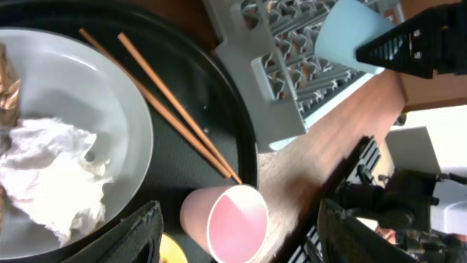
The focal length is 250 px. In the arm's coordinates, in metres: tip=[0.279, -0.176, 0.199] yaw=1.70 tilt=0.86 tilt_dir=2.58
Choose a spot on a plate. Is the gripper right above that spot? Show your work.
Plate: pixel (77, 89)
Where the gripper would land: (122, 182)
Error right in the picture: about -0.049 m
Error up in the picture: about 0.092 m
Picture right, in the arm's axes = (cos(yaw), sin(yaw)) = (cos(1.70), sin(1.70)) = (-0.129, 0.992)
Picture up, in the arm's axes = (-sin(yaw), cos(yaw)) = (-0.992, -0.129)
Move = error right * picture right + error up * picture up = -0.049 * (-0.129, 0.992) + 0.092 * (-0.992, -0.129) = (-0.085, -0.060) m
Target = tip + move = (0.279, -0.176) + (-0.085, -0.060) = (0.194, -0.236) m
Distance to move = sqrt((-0.085)^2 + (-0.060)^2) = 0.104 m
Lined up (within 0.02 m)? 0.104 >= 0.02, so no
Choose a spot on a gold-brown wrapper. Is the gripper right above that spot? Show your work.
Gold-brown wrapper: pixel (7, 82)
Where the gripper would land: (122, 182)
Error right in the picture: about -0.097 m
Error up in the picture: about 0.083 m
Picture right, in the arm's axes = (cos(yaw), sin(yaw)) = (cos(1.70), sin(1.70)) = (-0.129, 0.992)
Picture up, in the arm's axes = (-sin(yaw), cos(yaw)) = (-0.992, -0.129)
Move = error right * picture right + error up * picture up = -0.097 * (-0.129, 0.992) + 0.083 * (-0.992, -0.129) = (-0.070, -0.107) m
Target = tip + move = (0.279, -0.176) + (-0.070, -0.107) = (0.209, -0.283) m
Distance to move = sqrt((-0.070)^2 + (-0.107)^2) = 0.128 m
Lined up (within 0.02 m)? 0.128 >= 0.02, so no
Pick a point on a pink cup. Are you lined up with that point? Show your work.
Pink cup: pixel (223, 212)
Where the gripper would land: (122, 182)
Error right in the picture: about 0.114 m
Error up in the picture: about -0.037 m
Picture right, in the arm's axes = (cos(yaw), sin(yaw)) = (cos(1.70), sin(1.70)) = (-0.129, 0.992)
Picture up, in the arm's axes = (-sin(yaw), cos(yaw)) = (-0.992, -0.129)
Move = error right * picture right + error up * picture up = 0.114 * (-0.129, 0.992) + (-0.037) * (-0.992, -0.129) = (0.022, 0.118) m
Target = tip + move = (0.279, -0.176) + (0.022, 0.118) = (0.301, -0.058) m
Distance to move = sqrt(0.022^2 + 0.118^2) = 0.120 m
Lined up (within 0.02 m)? 0.120 >= 0.02, so no
